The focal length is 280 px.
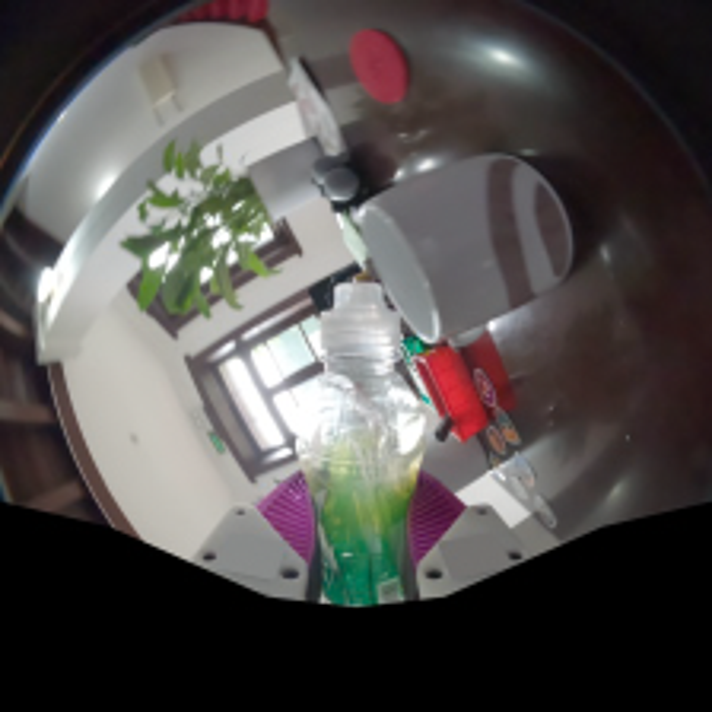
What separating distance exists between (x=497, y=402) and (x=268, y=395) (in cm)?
380.2

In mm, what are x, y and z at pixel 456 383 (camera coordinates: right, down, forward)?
(138, 40, 374)

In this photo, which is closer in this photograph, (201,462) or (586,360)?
(586,360)

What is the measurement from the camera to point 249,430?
377.8 cm

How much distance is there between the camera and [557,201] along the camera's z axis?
0.313ft

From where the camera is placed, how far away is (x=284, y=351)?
12.498 ft

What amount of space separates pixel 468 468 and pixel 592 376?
0.42m

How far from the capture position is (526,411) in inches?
10.24

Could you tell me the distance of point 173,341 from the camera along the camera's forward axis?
328.9cm

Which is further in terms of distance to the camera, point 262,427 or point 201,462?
point 262,427

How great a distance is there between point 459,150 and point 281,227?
11.842 feet

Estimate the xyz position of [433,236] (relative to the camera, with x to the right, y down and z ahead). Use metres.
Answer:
(0.032, -0.050, 0.107)

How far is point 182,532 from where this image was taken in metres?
2.03

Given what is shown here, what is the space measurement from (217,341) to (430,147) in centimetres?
372.9

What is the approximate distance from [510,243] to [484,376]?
0.26 m

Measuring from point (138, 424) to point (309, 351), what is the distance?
2.50m

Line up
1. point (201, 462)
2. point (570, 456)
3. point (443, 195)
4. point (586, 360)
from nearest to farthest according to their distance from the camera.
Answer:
1. point (443, 195)
2. point (586, 360)
3. point (570, 456)
4. point (201, 462)

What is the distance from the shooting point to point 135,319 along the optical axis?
2834mm

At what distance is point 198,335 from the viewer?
131.72 inches

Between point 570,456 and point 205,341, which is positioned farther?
point 205,341

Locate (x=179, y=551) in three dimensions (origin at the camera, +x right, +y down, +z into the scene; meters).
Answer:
(-1.838, 2.034, 1.794)

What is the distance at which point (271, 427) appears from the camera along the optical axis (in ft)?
12.57

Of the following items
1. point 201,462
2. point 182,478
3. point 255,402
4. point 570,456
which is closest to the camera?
point 570,456
